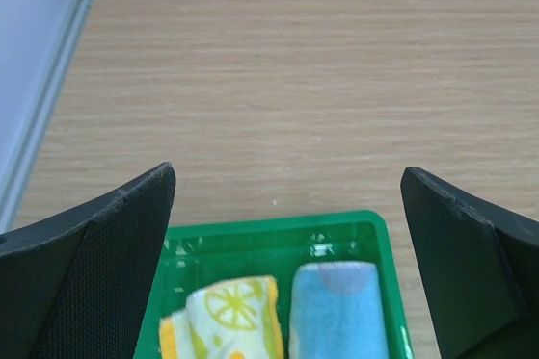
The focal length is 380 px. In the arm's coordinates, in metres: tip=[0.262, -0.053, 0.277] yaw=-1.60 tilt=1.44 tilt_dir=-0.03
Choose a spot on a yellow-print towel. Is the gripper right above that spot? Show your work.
Yellow-print towel: at (228, 320)
Going straight down, the gripper lands at: (292, 285)
Error right in the picture ~ -0.052 m
Error up in the picture ~ -0.032 m
Picture right, in the arm's axes = (cos(yaw), sin(yaw)) = (cos(-1.60), sin(-1.60)) = (-0.029, -1.000)
Picture up, in the arm's axes = (-sin(yaw), cos(yaw)) = (1.000, -0.029)
Move = error right * picture right + error up * picture up = -0.052 * (-0.029, -1.000) + (-0.032) * (1.000, -0.029) = (-0.030, 0.053) m
Target = tip + move = (0.262, -0.053) + (-0.030, 0.053) = (0.232, 0.000) m
Distance to move = sqrt((-0.030)**2 + 0.053**2) = 0.061 m
Lined up (within 0.02 m)? 0.061 >= 0.02, so no
